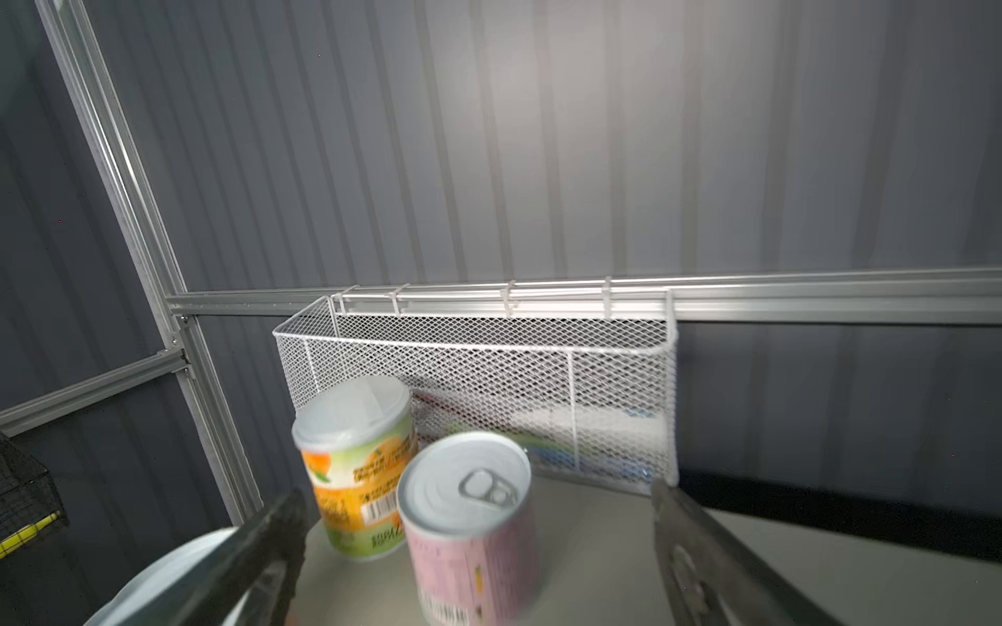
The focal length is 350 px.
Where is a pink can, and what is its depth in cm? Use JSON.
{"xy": [464, 485], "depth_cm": 19.1}
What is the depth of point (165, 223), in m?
0.617
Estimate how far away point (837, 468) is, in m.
0.309
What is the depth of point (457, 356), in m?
0.278
